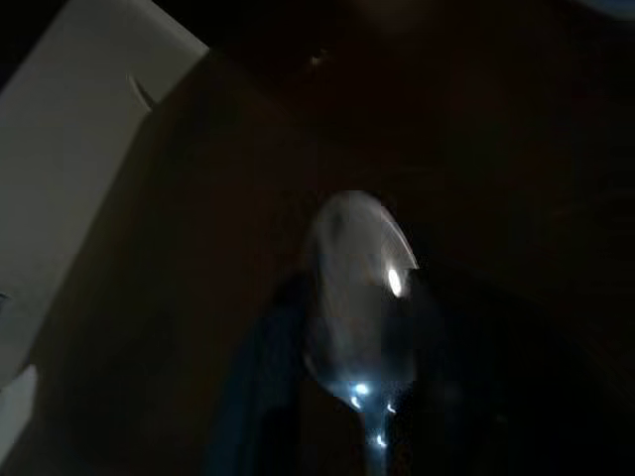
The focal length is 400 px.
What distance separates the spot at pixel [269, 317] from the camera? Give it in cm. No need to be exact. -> 8
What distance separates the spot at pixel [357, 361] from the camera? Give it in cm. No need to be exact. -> 10
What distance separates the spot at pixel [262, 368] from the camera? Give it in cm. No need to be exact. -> 7
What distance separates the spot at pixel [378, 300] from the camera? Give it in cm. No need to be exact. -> 10
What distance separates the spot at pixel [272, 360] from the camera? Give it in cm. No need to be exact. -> 7
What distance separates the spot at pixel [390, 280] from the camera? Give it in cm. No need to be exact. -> 10
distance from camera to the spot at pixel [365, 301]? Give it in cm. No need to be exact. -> 10
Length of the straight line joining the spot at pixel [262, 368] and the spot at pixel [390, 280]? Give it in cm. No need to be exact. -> 4
